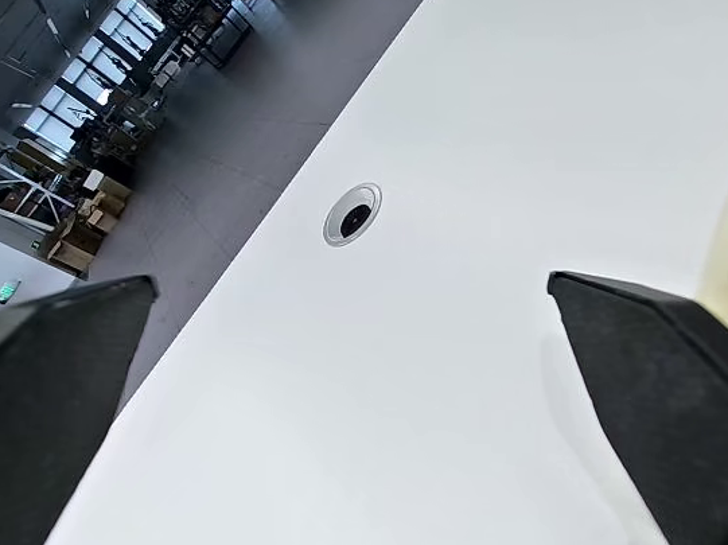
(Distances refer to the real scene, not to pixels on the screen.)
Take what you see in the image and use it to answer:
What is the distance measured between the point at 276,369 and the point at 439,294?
160 millimetres

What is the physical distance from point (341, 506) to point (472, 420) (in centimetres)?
8.8

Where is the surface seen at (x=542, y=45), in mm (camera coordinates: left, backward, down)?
(-143, -323, -182)

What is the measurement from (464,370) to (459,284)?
0.056 m

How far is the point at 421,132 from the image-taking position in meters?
0.382

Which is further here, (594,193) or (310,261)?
(310,261)

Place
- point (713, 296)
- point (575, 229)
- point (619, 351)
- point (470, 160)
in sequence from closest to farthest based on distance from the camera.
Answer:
point (619, 351) → point (713, 296) → point (575, 229) → point (470, 160)

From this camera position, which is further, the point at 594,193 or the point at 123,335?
the point at 594,193

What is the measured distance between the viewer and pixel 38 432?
62 mm

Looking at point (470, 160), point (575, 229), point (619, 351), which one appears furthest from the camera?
point (470, 160)

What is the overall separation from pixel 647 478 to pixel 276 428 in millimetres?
266

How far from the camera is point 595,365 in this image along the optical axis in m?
0.079

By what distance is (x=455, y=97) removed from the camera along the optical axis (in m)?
0.374

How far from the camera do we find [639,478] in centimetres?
6.6

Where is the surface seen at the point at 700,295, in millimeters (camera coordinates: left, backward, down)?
(-130, -151, 9)

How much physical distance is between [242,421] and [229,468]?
0.035 m

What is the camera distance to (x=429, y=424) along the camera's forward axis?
0.206 metres

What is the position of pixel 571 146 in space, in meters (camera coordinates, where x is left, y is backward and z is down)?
(-0.125, -0.242, -0.076)

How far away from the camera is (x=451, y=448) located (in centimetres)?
19.0

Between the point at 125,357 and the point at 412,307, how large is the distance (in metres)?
0.192

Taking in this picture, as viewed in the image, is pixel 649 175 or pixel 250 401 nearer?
pixel 649 175

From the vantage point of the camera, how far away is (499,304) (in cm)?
21.6

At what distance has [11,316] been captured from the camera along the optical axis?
6.5cm
